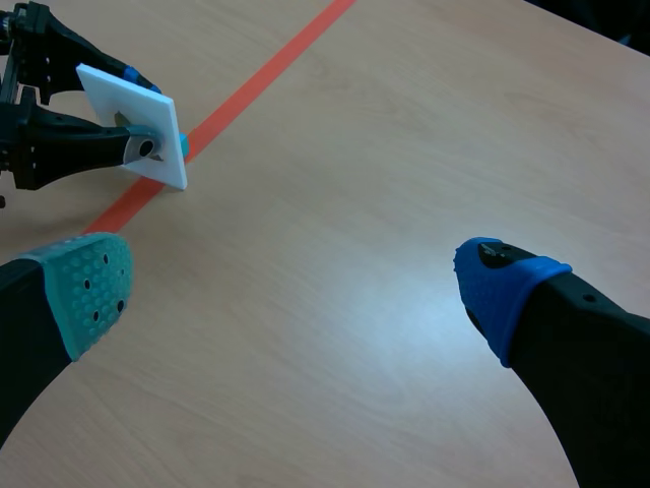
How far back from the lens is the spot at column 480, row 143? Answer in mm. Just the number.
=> 396
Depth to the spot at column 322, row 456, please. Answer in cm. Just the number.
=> 25.5
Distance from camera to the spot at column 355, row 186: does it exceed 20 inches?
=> no
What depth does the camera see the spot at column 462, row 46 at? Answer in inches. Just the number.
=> 18.2
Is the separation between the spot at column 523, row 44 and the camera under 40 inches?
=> yes
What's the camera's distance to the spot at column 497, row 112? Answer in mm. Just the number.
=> 419
